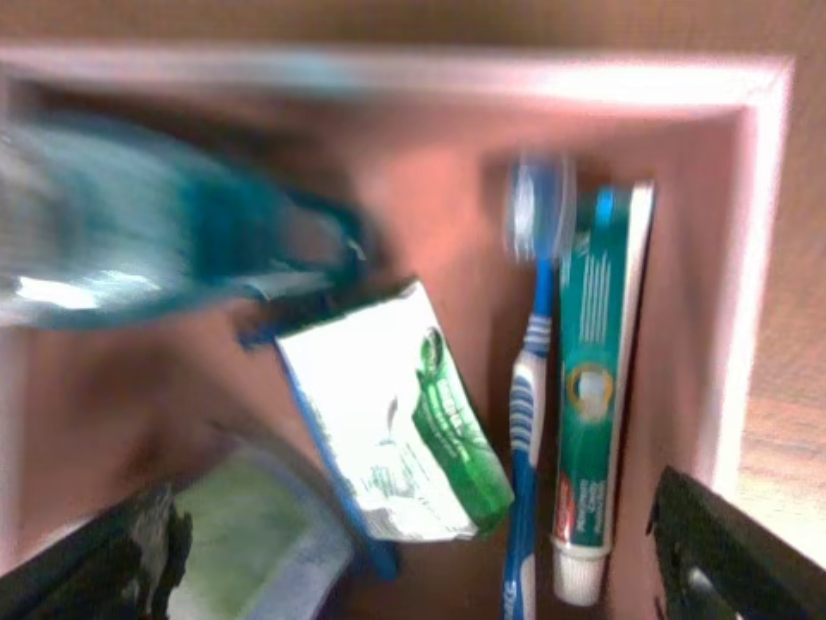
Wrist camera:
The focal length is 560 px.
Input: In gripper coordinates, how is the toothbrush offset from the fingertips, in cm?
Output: Right: 5.1 centimetres, up: 3.3 centimetres, forward: 12.1 centimetres
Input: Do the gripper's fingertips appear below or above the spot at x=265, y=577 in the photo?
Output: Above
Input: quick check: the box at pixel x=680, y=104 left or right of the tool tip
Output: Right
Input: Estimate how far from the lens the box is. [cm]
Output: 12.5 centimetres
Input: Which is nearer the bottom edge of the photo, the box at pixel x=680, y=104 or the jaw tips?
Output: The jaw tips
